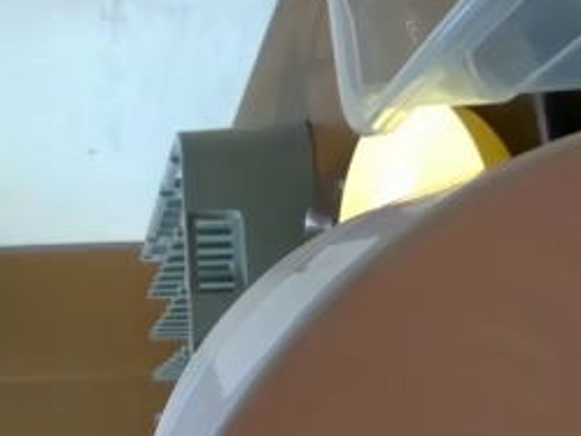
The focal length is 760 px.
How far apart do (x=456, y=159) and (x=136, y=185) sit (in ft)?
2.481

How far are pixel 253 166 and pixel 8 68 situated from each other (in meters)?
0.308

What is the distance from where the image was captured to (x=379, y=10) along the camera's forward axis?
0.707 ft

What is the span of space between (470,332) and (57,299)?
3.747 ft

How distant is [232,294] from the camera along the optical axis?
55.5cm

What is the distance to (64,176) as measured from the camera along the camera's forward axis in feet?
3.201

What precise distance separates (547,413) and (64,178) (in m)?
0.918

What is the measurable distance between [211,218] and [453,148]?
0.882 ft

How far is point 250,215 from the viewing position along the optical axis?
1.882ft

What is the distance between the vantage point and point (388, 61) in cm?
21.0

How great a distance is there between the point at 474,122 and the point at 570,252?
8.19 inches

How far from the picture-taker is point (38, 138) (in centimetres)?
87.0

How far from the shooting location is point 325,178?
56.7 cm

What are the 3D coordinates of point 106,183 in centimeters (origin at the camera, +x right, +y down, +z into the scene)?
(-25.1, -4.9, 101.5)

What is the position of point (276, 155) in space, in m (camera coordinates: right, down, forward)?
(-0.013, -0.047, 0.591)

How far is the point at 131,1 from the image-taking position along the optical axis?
26.06 inches

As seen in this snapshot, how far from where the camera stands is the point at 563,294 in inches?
5.08

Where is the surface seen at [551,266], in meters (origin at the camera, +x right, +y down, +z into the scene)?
(0.038, 0.008, 0.125)
